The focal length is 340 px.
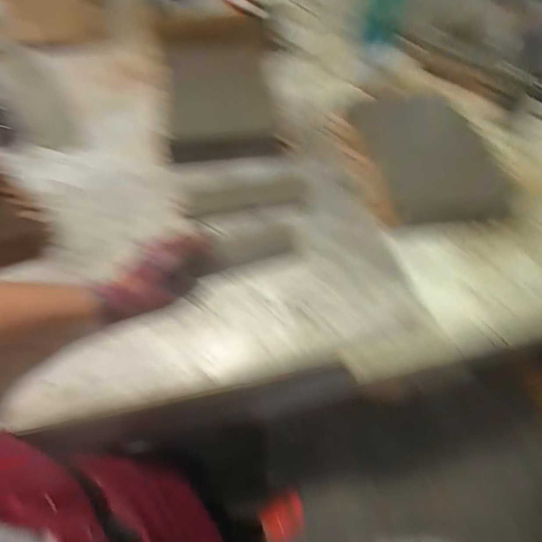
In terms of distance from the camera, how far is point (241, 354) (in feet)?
1.469

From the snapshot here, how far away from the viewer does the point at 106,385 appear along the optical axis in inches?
16.95

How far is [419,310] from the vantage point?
18.83 inches

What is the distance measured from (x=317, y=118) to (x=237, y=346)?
485mm

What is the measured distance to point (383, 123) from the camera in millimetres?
655

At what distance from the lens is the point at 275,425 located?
97.5cm

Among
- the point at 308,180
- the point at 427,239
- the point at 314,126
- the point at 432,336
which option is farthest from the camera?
the point at 314,126

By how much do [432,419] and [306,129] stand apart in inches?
55.00

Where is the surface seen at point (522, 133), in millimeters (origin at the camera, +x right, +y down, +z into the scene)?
(513, -280, 703)

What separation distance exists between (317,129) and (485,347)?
1.585 feet

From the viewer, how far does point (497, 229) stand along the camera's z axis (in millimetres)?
565

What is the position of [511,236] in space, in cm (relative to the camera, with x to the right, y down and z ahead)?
(39.4, -5.6, 56.4)

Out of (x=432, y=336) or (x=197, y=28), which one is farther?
(x=197, y=28)

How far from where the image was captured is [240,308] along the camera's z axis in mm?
482

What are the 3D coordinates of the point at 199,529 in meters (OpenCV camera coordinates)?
(-0.120, 0.431, 0.575)

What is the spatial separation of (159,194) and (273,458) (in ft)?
2.455

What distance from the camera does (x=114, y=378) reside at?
17.14 inches

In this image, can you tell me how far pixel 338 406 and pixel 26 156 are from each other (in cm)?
94.9

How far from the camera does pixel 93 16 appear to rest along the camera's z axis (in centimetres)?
83.2

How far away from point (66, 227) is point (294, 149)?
424 millimetres

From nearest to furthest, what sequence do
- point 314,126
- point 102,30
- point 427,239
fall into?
1. point 427,239
2. point 314,126
3. point 102,30

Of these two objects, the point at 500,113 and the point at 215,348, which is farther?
the point at 500,113

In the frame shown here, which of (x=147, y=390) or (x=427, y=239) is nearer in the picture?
(x=147, y=390)
